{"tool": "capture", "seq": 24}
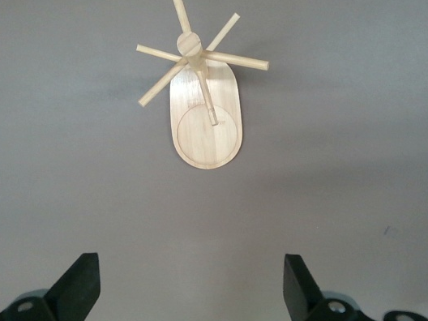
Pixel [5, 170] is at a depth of 64.4 cm.
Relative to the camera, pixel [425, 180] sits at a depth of 63.8 cm.
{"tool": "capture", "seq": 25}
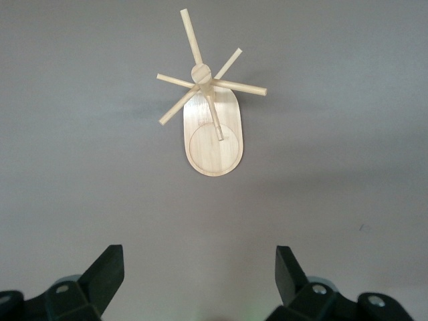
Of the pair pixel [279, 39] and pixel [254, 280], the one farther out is pixel [254, 280].
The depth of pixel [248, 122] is 61.7 cm.
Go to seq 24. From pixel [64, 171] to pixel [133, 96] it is 21.1 cm.
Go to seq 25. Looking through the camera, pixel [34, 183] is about 65.0 cm away.
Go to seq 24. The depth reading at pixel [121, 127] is 62.6 cm.
